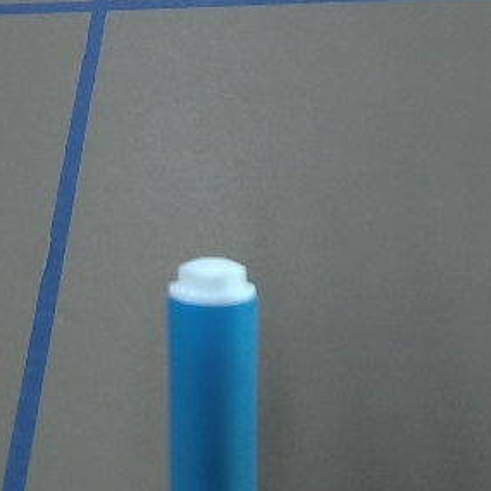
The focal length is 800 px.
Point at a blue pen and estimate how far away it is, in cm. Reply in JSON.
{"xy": [212, 298], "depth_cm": 16.8}
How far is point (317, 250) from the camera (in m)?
0.392
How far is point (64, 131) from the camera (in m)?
0.459
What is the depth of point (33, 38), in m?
0.509
